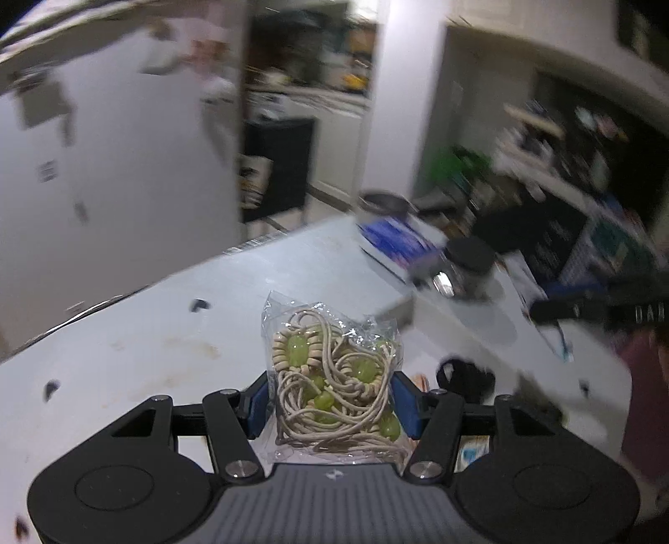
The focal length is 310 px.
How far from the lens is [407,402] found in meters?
0.111

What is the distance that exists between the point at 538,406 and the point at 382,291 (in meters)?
0.287

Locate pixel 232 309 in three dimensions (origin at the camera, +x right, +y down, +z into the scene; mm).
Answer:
(-139, 9, 418)

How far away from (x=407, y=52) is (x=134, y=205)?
61.99 inches

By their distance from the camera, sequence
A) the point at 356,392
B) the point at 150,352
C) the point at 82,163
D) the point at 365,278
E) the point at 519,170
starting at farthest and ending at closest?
1. the point at 519,170
2. the point at 82,163
3. the point at 365,278
4. the point at 150,352
5. the point at 356,392

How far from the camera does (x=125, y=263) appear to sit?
917 mm

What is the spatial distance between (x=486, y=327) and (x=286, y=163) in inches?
43.00

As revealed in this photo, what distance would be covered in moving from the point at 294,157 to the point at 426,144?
0.813 metres

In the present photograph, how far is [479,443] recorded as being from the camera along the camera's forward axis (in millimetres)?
258

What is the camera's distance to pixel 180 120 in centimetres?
77.8

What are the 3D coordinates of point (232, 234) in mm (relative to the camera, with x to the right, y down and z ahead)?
(-409, -277, 1206)

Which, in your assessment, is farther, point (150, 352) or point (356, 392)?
point (150, 352)

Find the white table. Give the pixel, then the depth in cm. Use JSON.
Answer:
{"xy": [146, 347], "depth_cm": 34.8}

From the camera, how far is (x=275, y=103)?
2.268 meters

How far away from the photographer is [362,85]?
65.39 inches

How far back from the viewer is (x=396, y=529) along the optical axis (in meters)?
0.042

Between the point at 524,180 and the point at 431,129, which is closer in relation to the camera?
the point at 524,180

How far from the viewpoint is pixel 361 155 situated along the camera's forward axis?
6.230 feet
